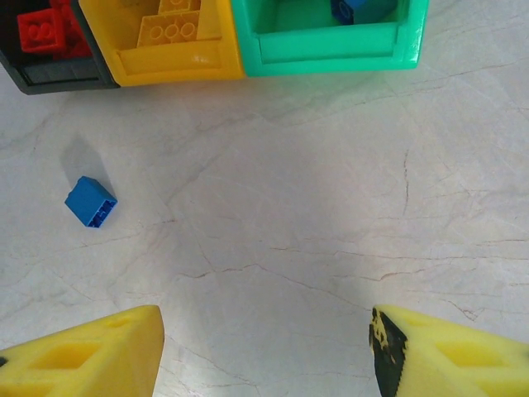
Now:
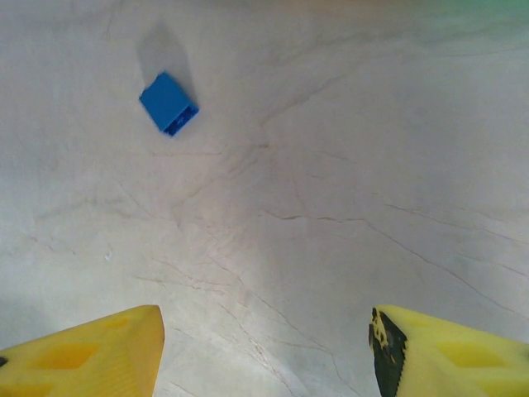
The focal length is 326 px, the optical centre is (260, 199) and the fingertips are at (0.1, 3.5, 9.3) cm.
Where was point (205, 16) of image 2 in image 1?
[111, 126]
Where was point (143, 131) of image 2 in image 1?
[74, 228]
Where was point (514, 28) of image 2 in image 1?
[327, 100]
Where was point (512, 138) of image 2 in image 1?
[346, 178]
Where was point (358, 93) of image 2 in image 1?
[233, 165]
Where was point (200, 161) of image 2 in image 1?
[124, 243]
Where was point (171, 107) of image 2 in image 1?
[91, 204]
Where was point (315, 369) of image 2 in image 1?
out of view
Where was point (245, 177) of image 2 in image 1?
[161, 249]
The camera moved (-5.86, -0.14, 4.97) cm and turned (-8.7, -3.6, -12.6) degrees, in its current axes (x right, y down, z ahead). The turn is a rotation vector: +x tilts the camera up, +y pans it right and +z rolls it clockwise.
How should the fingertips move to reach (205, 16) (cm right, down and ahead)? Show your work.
In image 1: (111, 126)
Lens distortion: small
Without the rotation = (111, 126) rotated by (8.7, 3.6, 12.6) degrees = (153, 45)
Shift in x = 153 − 205 = -52 px
Pixels from centre = 153 − 260 = -107 px
Depth = (focal length × move right − pixels from centre × move ahead) ÷ shift = (326 × (-5.86) − (-107) × 4.97) ÷ (-52) = (-1910.36 − (-531.79)) ÷ (-52) = -1378.57 ÷ (-52) = 26.5 cm
Right of the camera = (x − centre x) × depth ÷ focal length = (205 − 260) × 26.5 ÷ 326 = -4.5 cm
Down from the camera = (y − centre y) × depth ÷ focal length = (16 − 199) × 26.5 ÷ 326 = -14.9 cm
Offset = (right, down, depth) − fingertips = (-4.5, -14.9, 26.5) − (0.1, 3.5, 9.3) = (-4.6, -18.4, 17.2) cm
Between the fingers? no
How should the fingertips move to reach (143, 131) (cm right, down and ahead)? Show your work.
In image 1: (74, 228)
Lens distortion: small
Without the rotation = (74, 228) rotated by (8.7, 3.6, 12.6) degrees = (102, 141)
Shift in x = 102 − 143 = -41 px
Pixels from centre = 102 − 260 = -158 px
Depth = (focal length × move right − pixels from centre × move ahead) ÷ shift = (326 × (-5.86) − (-158) × 4.97) ÷ (-41) = (-1910.36 − (-785.26)) ÷ (-41) = -1125.1 ÷ (-41) = 27.4 cm
Right of the camera = (x − centre x) × depth ÷ focal length = (143 − 260) × 27.4 ÷ 326 = -9.8 cm
Down from the camera = (y − centre y) × depth ÷ focal length = (131 − 199) × 27.4 ÷ 326 = -5.7 cm
Offset = (right, down, depth) − fingertips = (-9.8, -5.7, 27.4) − (0.1, 3.5, 9.3) = (-9.9, -9.2, 18.1) cm
Between the fingers? no
